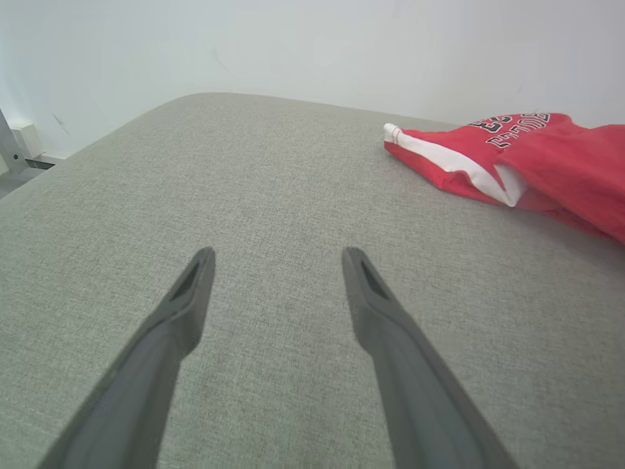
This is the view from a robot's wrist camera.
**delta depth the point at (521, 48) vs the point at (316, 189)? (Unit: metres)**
The additional distance from the camera to the point at (521, 48), beyond the point at (316, 189), is 0.260 m.

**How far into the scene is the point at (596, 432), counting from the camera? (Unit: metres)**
The distance from the camera to the point at (596, 432) is 0.160 m.

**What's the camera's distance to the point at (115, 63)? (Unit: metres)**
The point at (115, 63) has a depth from the camera of 0.613 m.

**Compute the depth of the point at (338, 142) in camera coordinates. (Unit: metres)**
From the look of it, the point at (338, 142) is 0.342 m from the camera.

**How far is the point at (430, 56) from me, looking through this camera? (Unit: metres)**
From the look of it, the point at (430, 56) is 0.550 m from the camera.

